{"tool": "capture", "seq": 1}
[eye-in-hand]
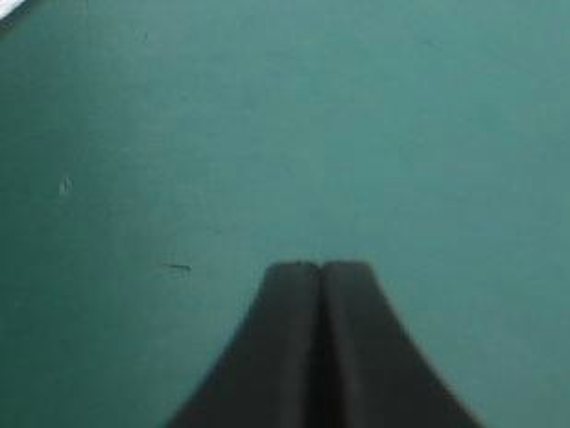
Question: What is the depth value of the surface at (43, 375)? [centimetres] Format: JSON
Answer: {"result_cm": 29}

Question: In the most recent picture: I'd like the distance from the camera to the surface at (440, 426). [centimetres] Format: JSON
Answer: {"result_cm": 8}

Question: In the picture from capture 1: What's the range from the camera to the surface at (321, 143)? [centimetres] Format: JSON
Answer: {"result_cm": 33}

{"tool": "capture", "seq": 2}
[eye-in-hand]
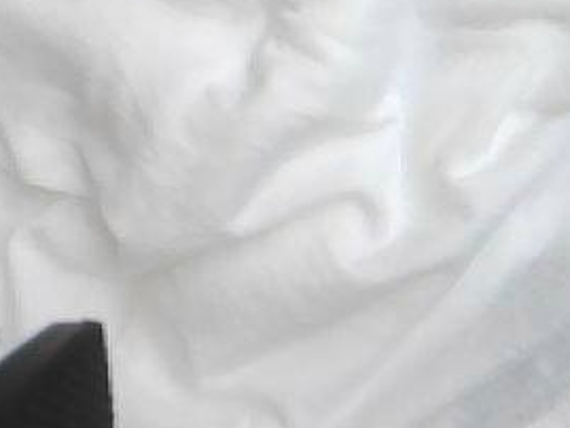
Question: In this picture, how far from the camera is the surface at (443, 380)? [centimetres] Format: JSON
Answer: {"result_cm": 31}

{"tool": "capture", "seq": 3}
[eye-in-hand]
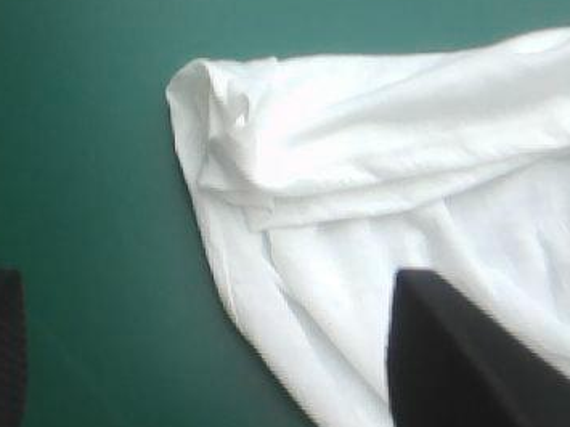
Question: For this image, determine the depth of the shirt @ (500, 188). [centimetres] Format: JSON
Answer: {"result_cm": 40}

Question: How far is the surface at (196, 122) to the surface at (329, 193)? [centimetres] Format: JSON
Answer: {"result_cm": 7}

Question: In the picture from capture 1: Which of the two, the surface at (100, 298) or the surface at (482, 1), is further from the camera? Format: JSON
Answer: {"result": "surface at (482, 1)"}

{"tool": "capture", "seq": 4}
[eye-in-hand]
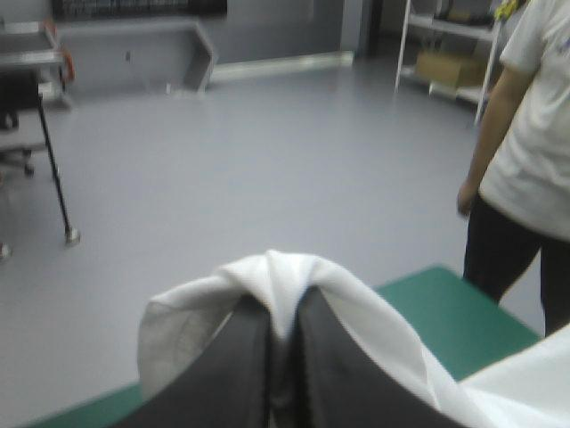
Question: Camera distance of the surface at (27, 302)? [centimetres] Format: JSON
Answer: {"result_cm": 197}

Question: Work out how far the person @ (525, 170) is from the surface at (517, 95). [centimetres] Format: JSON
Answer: {"result_cm": 20}

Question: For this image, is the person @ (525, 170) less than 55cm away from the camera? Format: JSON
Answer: {"result": false}

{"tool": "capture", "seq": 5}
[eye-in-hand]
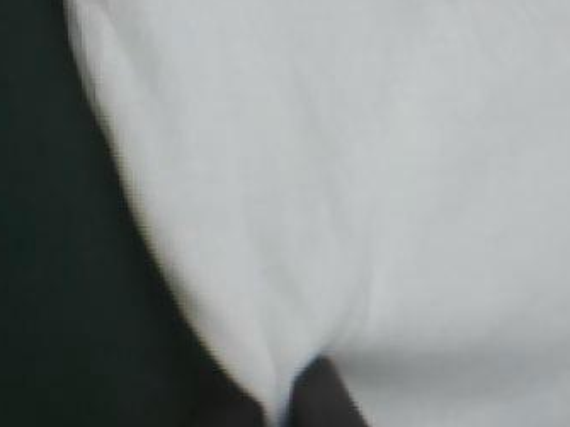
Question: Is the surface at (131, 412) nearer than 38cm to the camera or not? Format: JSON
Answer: {"result": true}

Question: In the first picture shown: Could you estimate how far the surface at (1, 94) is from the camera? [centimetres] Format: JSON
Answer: {"result_cm": 34}

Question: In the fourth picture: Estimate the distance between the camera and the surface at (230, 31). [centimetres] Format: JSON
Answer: {"result_cm": 465}

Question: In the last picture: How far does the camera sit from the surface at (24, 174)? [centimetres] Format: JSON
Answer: {"result_cm": 21}

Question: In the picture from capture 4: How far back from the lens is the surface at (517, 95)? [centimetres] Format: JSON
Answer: {"result_cm": 113}

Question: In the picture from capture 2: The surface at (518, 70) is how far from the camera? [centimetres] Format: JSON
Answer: {"result_cm": 30}

